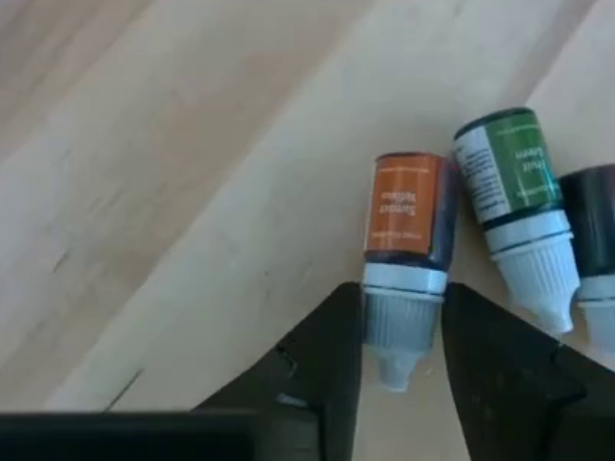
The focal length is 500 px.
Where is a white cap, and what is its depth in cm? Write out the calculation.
Pixel: (538, 265)
Opposite edges: (514, 298), (578, 278)
Apparent span = √((578 - 514)² + (298 - 278)²) = 67 px
Actual span ≈ 1.4 cm
Depth = focal length · actual span / apparent span = 500 · 1.4 / 67 = 10.4 cm
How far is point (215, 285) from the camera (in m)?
0.111
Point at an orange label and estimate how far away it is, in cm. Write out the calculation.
Pixel: (405, 175)
Opposite edges: (397, 249), (410, 156)
Apparent span = √((410 - 397)² + (249 - 156)²) = 94 px
Actual span ≈ 1.9 cm
Depth = focal length · actual span / apparent span = 500 · 1.9 / 94 = 10.1 cm
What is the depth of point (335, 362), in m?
0.071
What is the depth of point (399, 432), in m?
0.108
